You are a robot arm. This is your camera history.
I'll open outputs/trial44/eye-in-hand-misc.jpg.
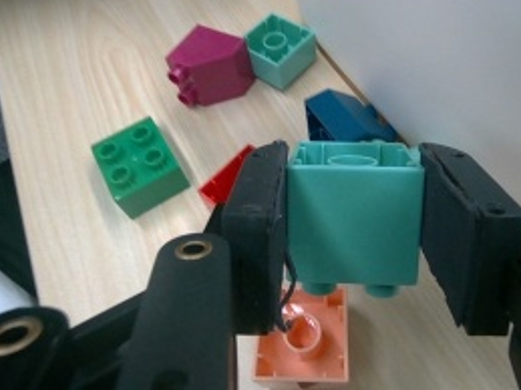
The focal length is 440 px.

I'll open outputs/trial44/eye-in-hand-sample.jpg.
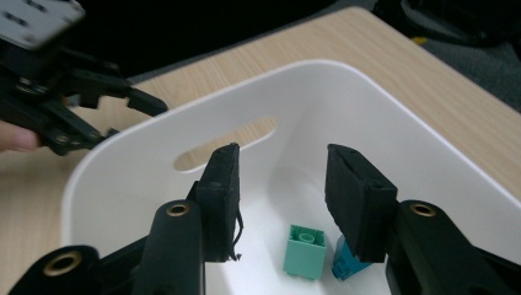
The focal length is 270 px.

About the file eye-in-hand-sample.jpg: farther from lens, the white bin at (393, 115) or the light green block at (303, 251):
light green block
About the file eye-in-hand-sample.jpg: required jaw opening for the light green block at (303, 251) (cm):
3.1
